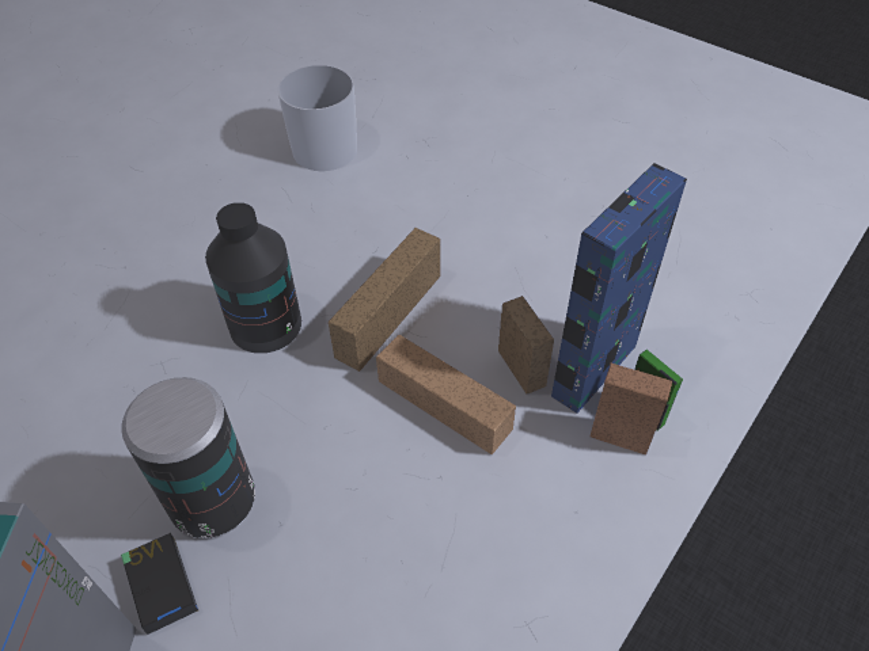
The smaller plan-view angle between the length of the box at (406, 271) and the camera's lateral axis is 57°.
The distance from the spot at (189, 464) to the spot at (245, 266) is 18 centimetres.
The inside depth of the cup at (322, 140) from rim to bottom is 8 centimetres.
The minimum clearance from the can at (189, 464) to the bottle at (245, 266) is 11 centimetres.
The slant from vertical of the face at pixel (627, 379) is 90°.
